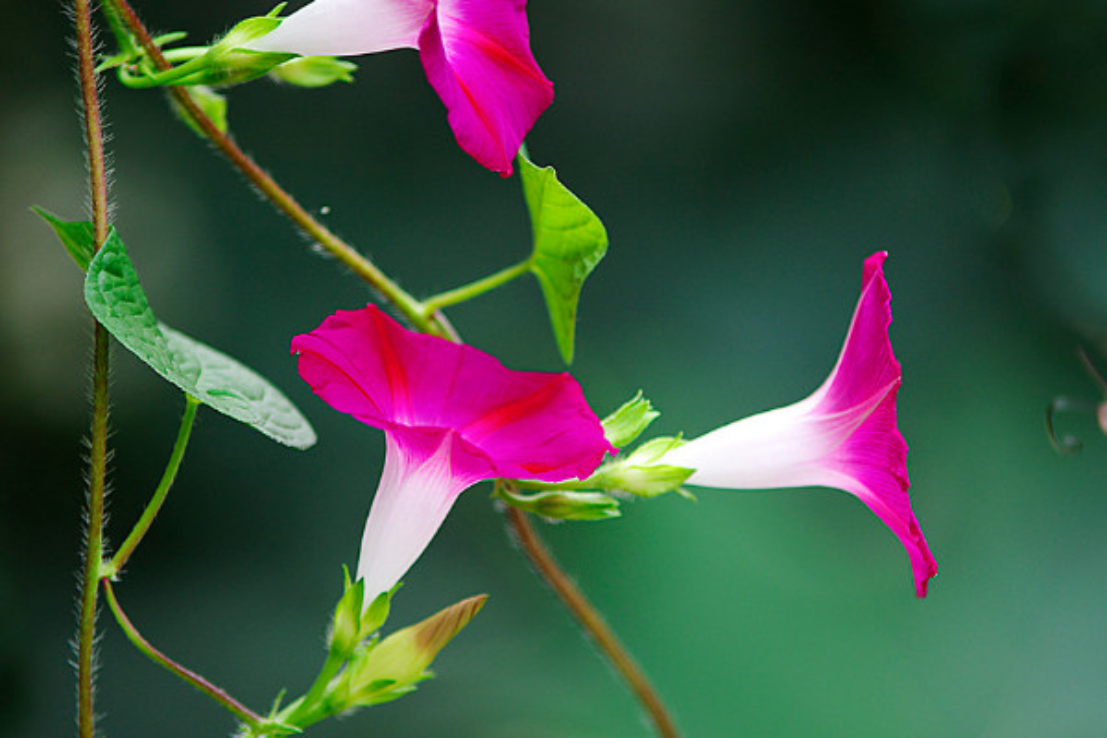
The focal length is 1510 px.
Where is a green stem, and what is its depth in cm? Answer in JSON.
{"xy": [157, 491], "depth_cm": 21.8}
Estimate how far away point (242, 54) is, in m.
0.219
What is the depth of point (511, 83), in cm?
21.7
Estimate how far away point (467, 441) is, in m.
0.200
